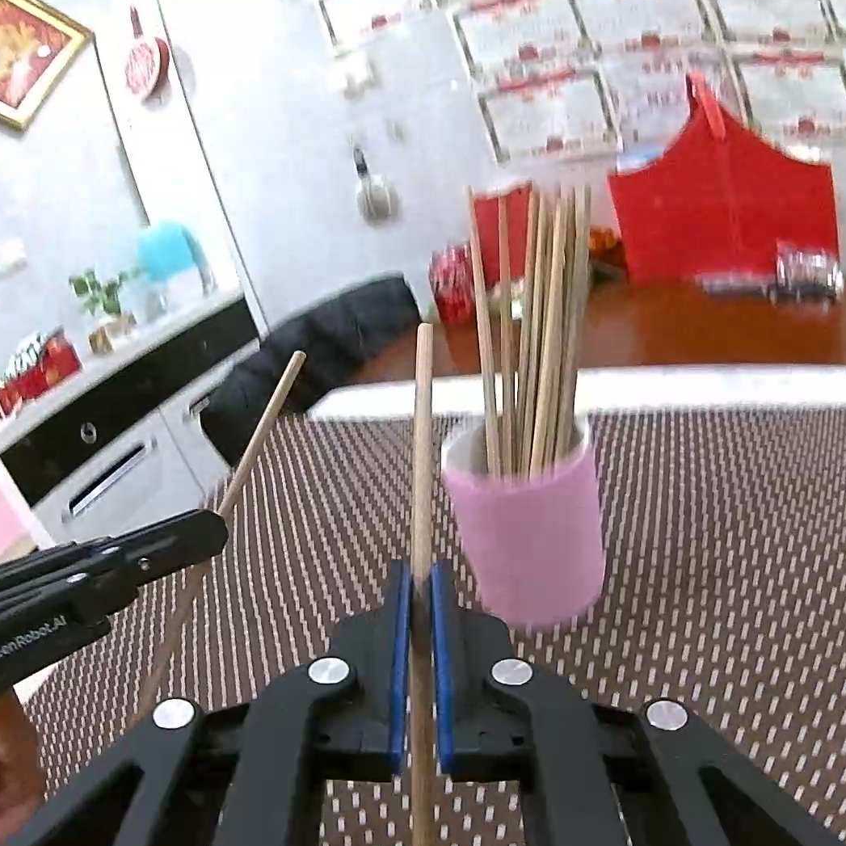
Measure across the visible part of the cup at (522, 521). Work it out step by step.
Physical size ~ 7.6 cm
Endpoints: (458, 529), (600, 513)
Apparent size = sqrt((600 - 458)**2 + (529 - 513)**2) = 143 px
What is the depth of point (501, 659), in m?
0.087
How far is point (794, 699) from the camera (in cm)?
17.2
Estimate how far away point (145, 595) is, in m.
0.409
